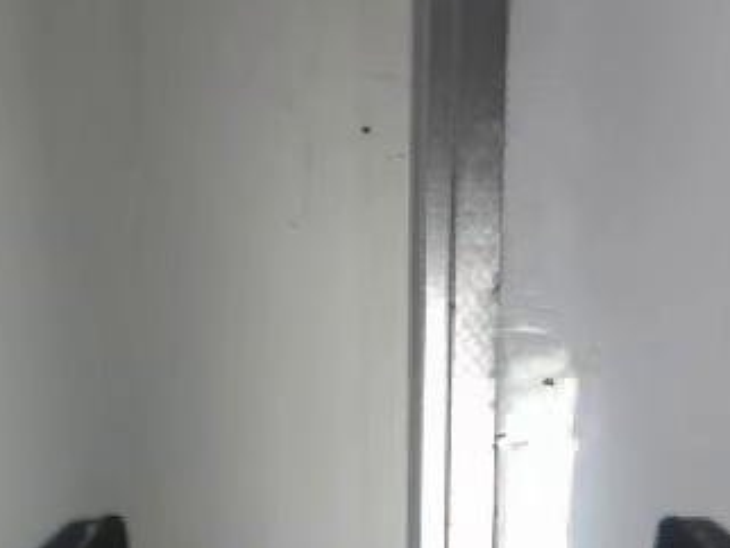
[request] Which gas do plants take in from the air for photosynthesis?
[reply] Carbon dioxide
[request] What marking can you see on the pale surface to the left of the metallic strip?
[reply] There is a small dark spot on it, along with a few faint marks.
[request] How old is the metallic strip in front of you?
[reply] I can't tell its age from the photo.
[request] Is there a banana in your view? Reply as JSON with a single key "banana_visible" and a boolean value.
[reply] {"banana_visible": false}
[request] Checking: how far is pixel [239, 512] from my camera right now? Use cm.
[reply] 24.8 centimetres.
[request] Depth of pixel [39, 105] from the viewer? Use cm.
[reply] 22.9 centimetres.
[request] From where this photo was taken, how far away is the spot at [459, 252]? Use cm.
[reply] 23.2 centimetres.
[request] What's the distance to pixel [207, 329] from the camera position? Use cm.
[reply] 23.9 centimetres.
